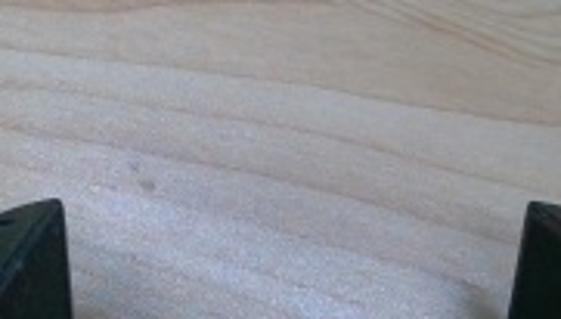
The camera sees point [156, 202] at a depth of 12 centimeters.
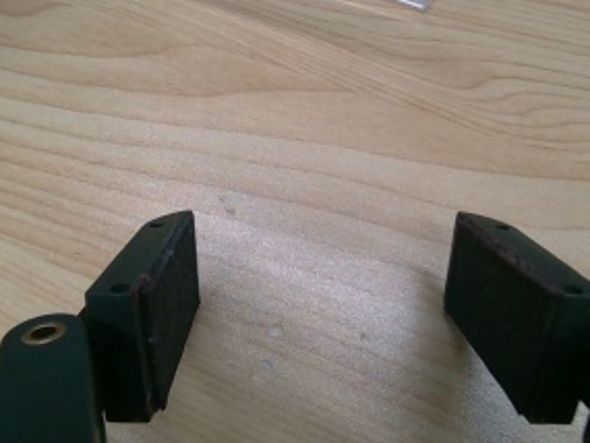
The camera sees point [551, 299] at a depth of 7 centimeters.
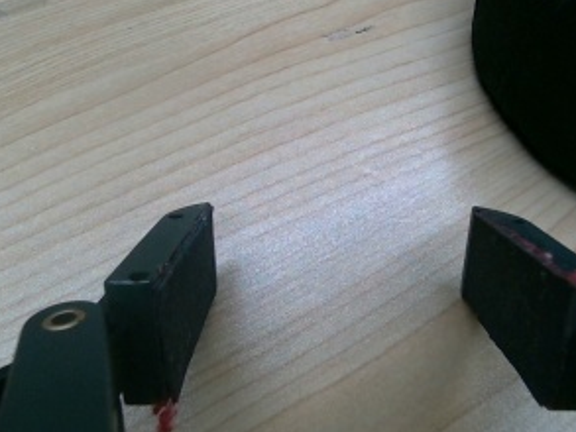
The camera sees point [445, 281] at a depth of 15 centimeters.
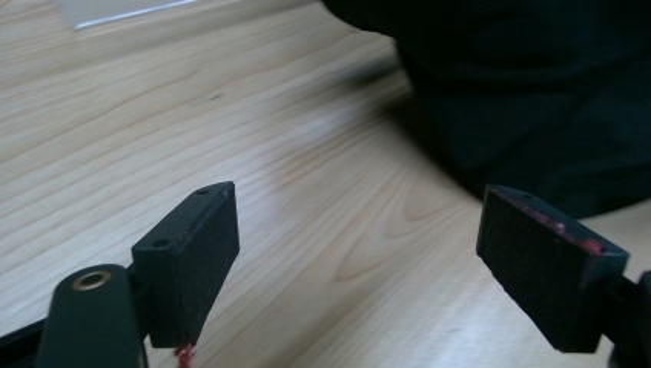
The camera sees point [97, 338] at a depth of 5 centimeters.
